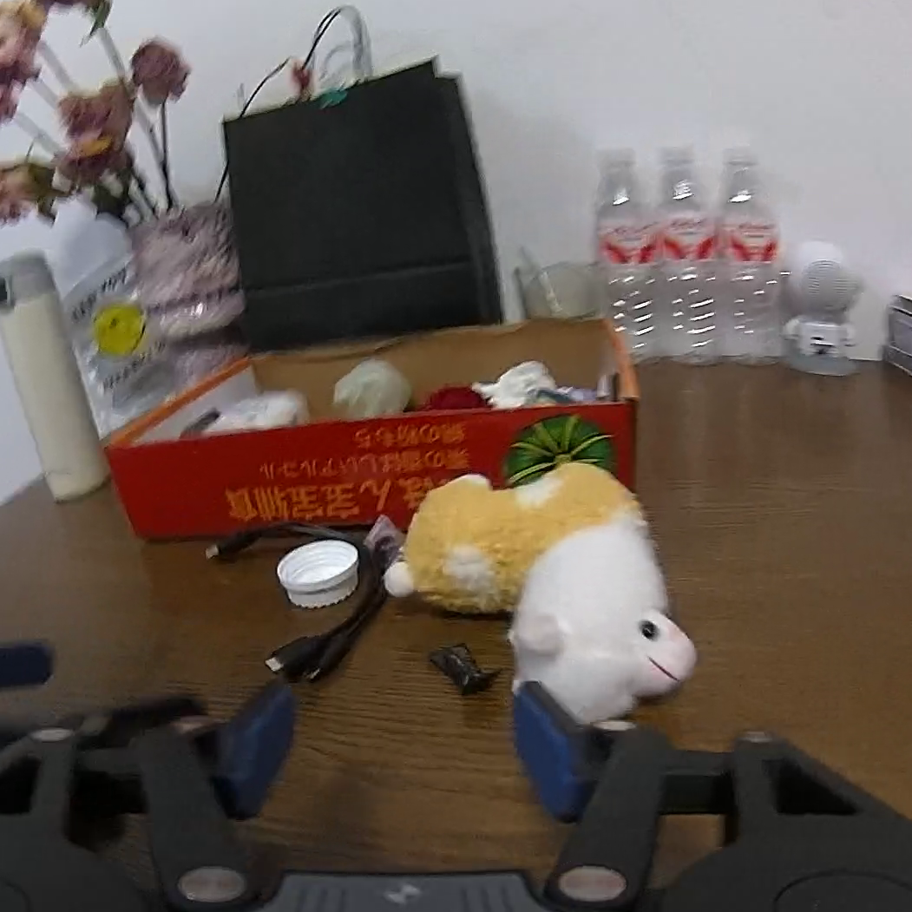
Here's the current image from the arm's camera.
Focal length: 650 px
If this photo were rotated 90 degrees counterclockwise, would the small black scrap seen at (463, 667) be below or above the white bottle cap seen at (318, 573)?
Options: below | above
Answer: above
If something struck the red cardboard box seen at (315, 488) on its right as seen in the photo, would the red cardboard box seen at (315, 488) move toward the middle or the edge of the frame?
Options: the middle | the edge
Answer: the edge
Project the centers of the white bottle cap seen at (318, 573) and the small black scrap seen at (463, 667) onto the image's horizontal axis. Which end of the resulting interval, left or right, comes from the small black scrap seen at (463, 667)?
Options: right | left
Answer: right
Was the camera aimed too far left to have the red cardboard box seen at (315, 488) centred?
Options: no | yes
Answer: no
